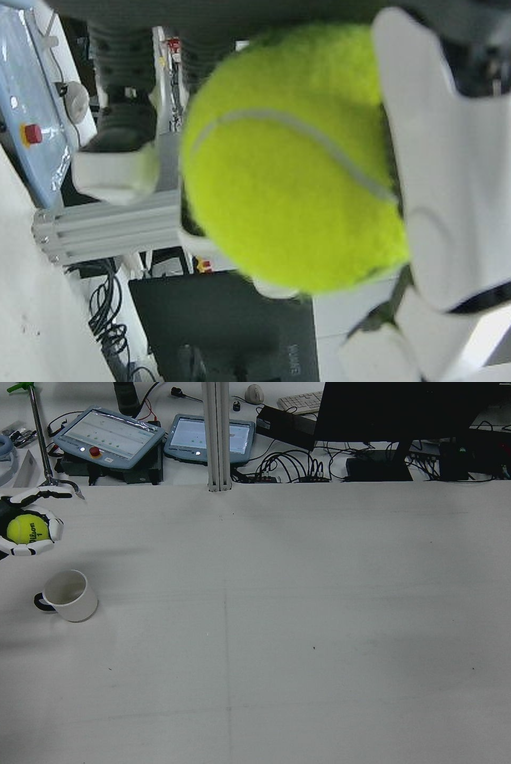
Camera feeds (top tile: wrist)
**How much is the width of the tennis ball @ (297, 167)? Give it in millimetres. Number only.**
39

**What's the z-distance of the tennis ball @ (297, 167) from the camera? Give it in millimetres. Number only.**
98

